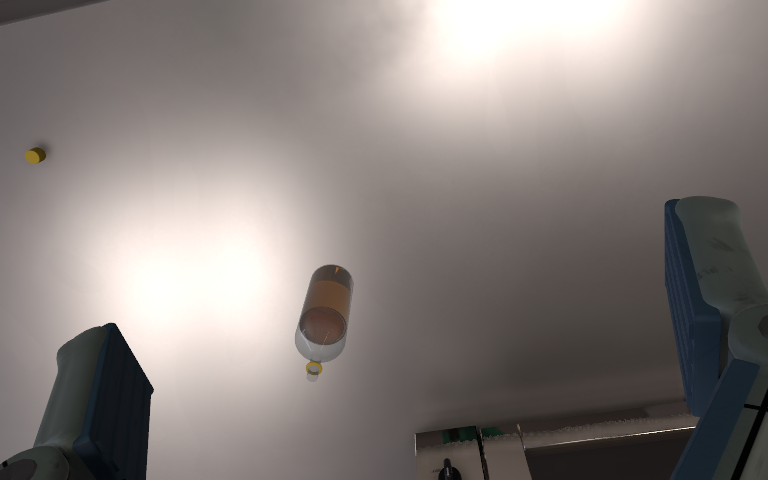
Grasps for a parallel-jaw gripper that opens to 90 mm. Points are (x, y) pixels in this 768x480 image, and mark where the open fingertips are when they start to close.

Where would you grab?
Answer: [[27, 140], [48, 168]]

